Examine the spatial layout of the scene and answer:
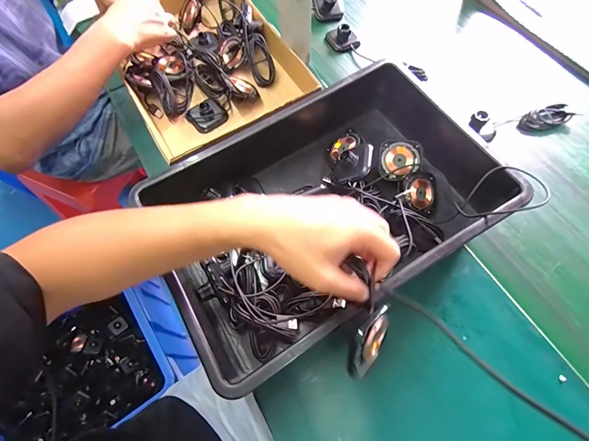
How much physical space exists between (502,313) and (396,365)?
15.1 centimetres

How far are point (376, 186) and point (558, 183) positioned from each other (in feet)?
0.947

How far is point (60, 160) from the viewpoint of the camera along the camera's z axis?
2.431ft

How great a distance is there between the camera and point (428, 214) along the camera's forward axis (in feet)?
1.494

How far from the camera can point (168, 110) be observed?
549 mm

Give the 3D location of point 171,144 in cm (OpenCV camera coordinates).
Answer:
(-20.9, -12.9, 54.6)

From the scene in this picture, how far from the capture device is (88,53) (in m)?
0.449

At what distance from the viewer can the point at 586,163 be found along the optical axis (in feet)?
1.659

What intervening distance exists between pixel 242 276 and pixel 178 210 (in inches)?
6.47

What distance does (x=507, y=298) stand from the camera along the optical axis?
1.392 ft

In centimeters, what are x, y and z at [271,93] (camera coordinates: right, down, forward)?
(-4.1, -22.2, 56.6)

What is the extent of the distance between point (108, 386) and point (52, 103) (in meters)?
0.879

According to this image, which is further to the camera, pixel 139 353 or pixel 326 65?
pixel 139 353

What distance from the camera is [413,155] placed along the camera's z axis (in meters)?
0.468

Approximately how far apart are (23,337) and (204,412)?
0.315 meters

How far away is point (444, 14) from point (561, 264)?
22.04 inches

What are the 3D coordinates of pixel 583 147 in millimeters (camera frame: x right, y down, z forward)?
(455, -115, 510)

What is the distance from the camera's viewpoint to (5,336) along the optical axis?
0.745 ft

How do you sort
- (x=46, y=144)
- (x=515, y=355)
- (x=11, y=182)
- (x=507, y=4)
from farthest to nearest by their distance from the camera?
1. (x=11, y=182)
2. (x=507, y=4)
3. (x=46, y=144)
4. (x=515, y=355)

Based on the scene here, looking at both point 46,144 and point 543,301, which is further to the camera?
point 46,144

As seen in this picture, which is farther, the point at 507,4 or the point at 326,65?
the point at 507,4

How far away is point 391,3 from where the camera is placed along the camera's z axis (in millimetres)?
698

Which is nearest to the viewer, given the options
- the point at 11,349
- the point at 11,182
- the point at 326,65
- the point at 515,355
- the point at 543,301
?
the point at 11,349
